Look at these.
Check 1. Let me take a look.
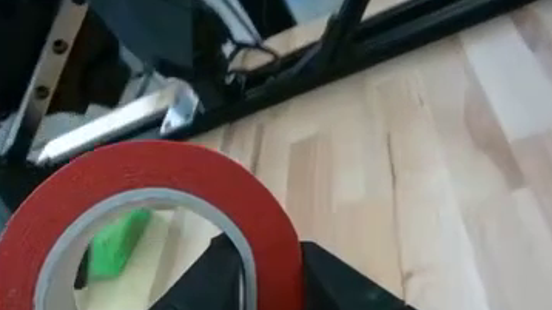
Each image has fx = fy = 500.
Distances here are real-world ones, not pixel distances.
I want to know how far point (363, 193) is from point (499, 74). Point (363, 193) and point (499, 74) sit about 6 inches from each other.
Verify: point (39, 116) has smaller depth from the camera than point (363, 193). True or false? True.
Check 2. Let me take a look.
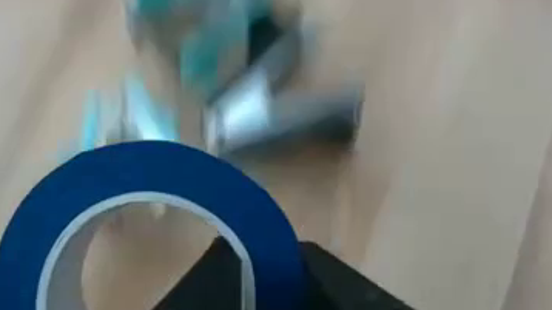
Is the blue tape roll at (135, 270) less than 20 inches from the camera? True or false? True.
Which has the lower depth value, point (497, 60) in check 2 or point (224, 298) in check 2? Comparing how far point (497, 60) in check 2 and point (224, 298) in check 2 are from the camera, the nearer is point (224, 298) in check 2.
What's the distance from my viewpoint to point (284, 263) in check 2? The camera's distance to point (284, 263) in check 2 comes out to 4 inches.
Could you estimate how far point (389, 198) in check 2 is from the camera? From the look of it, point (389, 198) in check 2 is 9 inches from the camera.
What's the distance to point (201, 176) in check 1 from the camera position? The depth at point (201, 176) in check 1 is 4 inches.
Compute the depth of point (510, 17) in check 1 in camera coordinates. Relative to the camera, point (510, 17) in check 1 sits at a depth of 19 inches.
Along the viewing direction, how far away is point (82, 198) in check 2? Point (82, 198) in check 2 sits 4 inches from the camera.
